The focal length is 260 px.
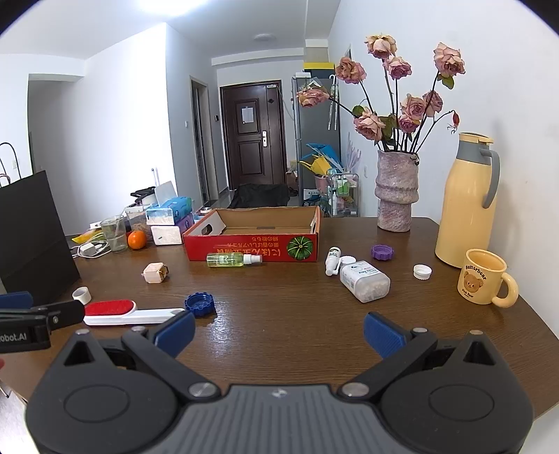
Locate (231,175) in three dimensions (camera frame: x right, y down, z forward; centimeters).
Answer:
(-98.6, -152.5, 496.2)

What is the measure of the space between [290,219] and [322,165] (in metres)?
2.16

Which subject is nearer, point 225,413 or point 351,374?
point 225,413

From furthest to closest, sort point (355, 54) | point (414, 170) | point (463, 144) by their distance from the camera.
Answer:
point (355, 54) > point (414, 170) > point (463, 144)

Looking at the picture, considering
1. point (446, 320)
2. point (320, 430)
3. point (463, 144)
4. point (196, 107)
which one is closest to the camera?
point (320, 430)

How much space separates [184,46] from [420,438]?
411.8 centimetres

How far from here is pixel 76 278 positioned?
57.4cm

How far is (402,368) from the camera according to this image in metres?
0.06

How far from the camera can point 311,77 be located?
106.31 inches

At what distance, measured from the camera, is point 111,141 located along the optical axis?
2569mm

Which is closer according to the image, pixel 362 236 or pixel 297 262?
pixel 297 262

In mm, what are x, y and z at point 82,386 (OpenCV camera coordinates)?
(-50, 34, 45)

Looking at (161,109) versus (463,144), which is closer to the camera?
(463,144)

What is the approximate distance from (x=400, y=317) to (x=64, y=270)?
31.82 inches

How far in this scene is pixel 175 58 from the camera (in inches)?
94.39

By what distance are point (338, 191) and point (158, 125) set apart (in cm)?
216.7

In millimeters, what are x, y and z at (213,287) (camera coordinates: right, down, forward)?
(-139, 73, 524)

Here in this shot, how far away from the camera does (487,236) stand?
1.522ft

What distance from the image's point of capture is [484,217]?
440 millimetres

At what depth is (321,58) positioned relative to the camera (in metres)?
2.99

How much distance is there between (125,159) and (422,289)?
3.37 m

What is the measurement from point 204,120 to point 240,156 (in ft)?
3.65

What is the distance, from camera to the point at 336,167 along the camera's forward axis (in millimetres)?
2406
